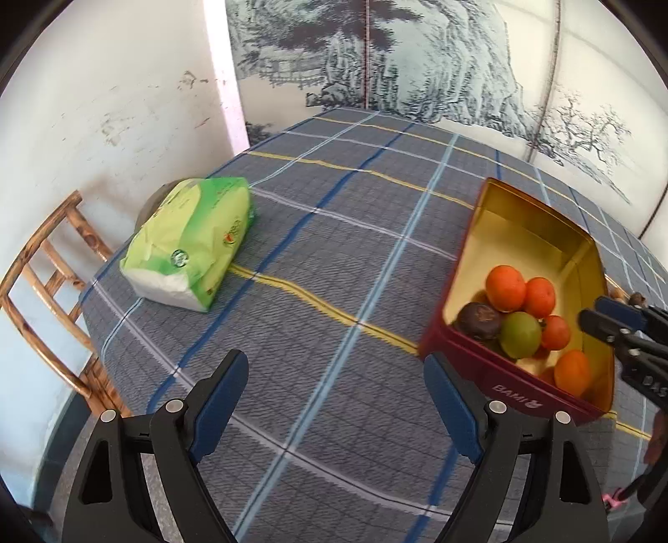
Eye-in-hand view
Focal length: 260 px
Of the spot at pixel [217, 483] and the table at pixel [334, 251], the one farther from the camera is the table at pixel [334, 251].
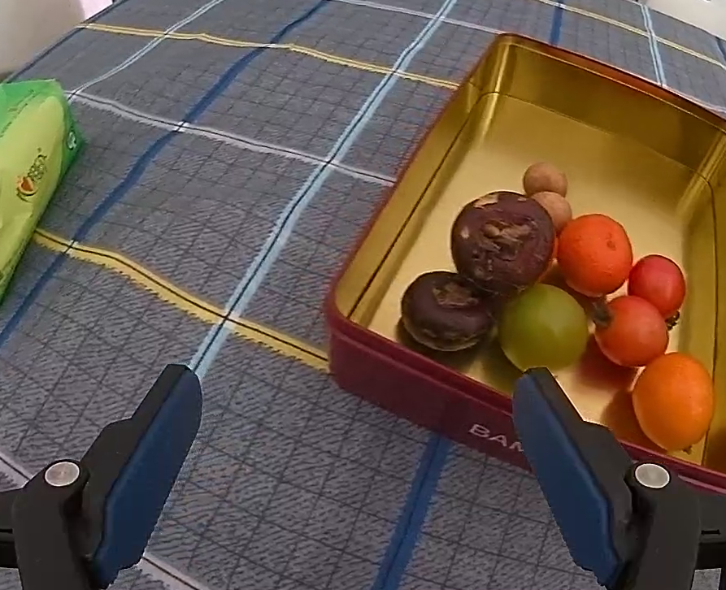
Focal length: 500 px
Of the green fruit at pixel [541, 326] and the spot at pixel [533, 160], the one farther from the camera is the spot at pixel [533, 160].
